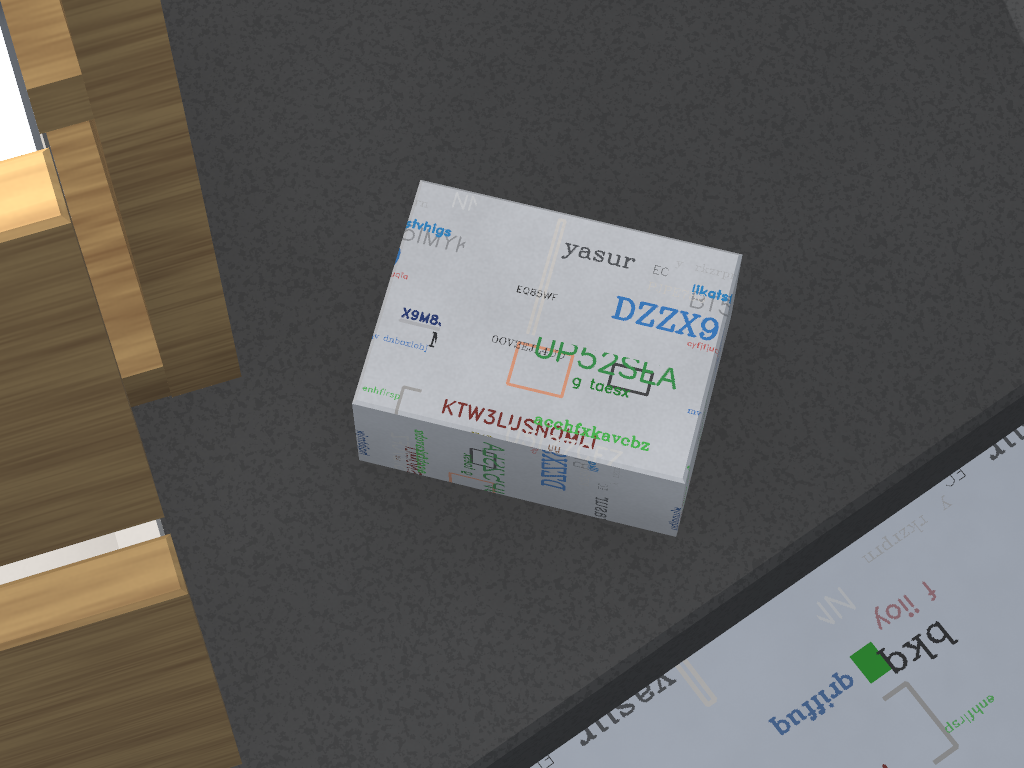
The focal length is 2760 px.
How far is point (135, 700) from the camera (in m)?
0.53
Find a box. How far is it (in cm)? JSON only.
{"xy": [545, 357], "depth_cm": 61.3}
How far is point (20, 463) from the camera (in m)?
0.43
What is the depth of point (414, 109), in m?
0.68
